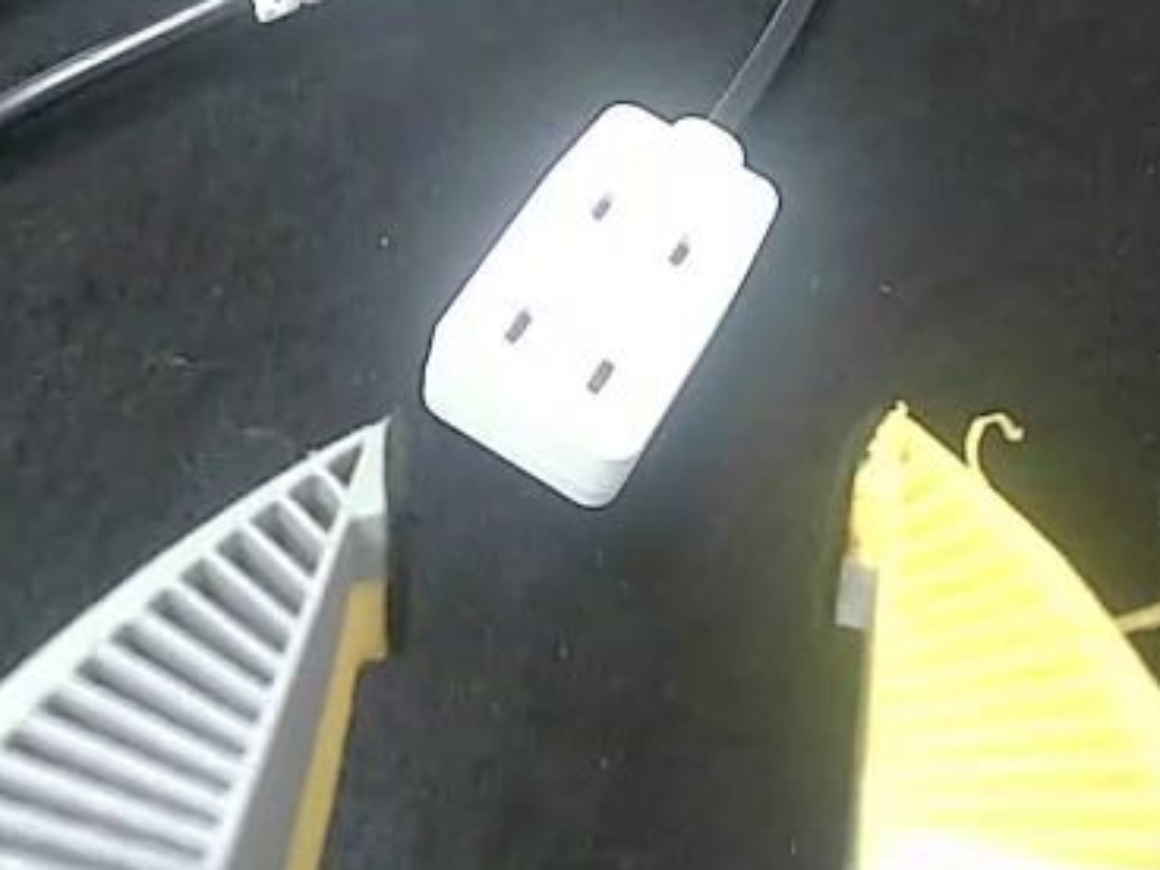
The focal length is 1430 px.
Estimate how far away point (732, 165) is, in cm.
19.6
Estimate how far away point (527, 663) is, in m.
0.179
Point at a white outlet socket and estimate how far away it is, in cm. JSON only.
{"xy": [606, 291], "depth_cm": 18.0}
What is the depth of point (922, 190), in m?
0.219
